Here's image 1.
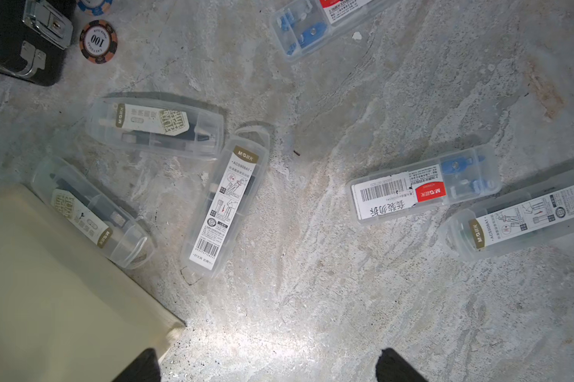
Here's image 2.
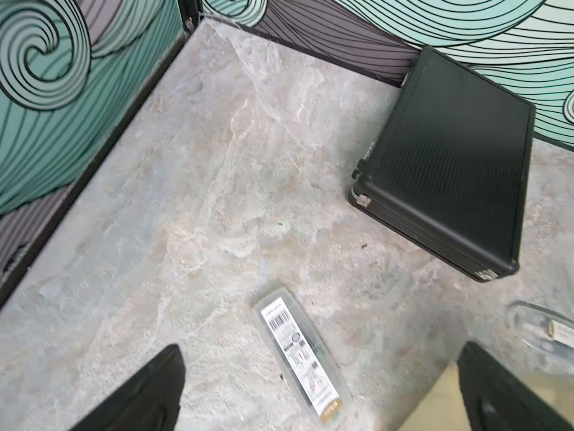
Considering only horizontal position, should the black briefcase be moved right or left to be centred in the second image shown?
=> Left
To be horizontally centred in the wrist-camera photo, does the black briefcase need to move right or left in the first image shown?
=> Right
